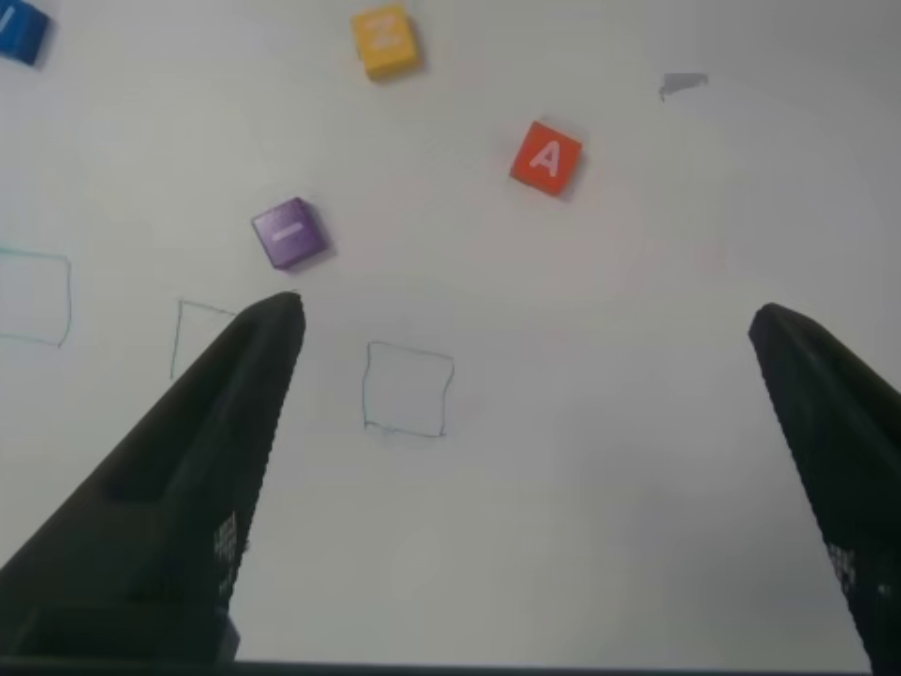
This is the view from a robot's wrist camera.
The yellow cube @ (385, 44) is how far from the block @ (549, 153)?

10.5 cm

